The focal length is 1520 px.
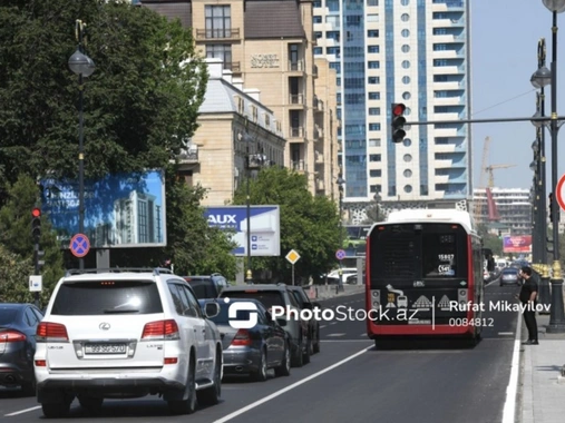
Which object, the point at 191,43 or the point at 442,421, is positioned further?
the point at 191,43

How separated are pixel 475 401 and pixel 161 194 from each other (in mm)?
41314

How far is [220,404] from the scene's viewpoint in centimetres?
2101

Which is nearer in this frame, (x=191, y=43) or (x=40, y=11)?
(x=40, y=11)

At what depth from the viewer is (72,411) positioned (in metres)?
20.5

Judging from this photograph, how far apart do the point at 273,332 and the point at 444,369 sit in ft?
12.8

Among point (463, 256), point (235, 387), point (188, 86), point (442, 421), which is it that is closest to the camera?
point (442, 421)

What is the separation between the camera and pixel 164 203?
202 ft

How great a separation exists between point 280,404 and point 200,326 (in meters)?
1.64

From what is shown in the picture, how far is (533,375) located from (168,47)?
55168 mm

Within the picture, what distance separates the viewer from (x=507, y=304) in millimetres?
76035

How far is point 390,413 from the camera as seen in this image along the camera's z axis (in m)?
19.1

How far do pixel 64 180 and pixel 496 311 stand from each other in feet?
67.2

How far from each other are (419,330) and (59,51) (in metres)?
27.4

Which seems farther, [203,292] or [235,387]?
[203,292]

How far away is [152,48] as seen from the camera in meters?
65.6

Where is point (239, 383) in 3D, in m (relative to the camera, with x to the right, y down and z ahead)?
(-0.75, 2.96, 26.04)

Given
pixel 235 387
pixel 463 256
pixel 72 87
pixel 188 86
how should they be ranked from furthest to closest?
pixel 188 86, pixel 72 87, pixel 463 256, pixel 235 387

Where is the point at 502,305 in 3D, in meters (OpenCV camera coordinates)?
(10.75, 4.61, 74.40)

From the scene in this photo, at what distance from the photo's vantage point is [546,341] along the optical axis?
3803 cm

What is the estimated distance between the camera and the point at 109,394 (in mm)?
18723

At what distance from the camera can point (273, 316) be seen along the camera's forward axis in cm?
2939

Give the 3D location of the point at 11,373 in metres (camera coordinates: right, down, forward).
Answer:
(-4.14, 2.48, 23.15)
